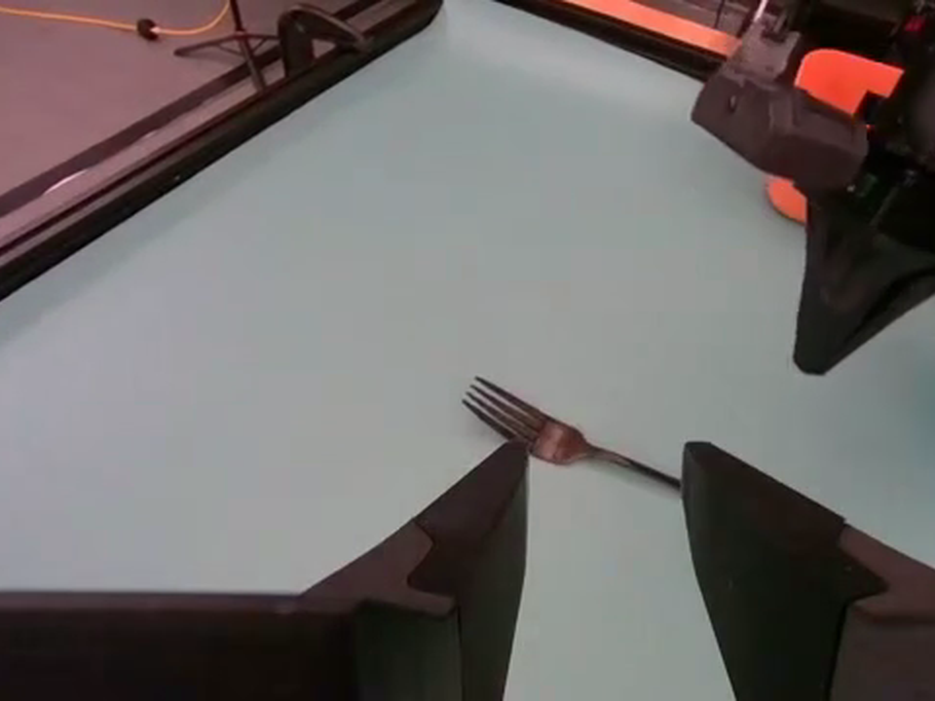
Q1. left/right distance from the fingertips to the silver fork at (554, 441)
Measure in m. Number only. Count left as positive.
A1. 0.006

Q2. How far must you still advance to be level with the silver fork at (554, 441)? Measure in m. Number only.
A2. 0.204

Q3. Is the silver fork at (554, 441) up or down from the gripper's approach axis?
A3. down

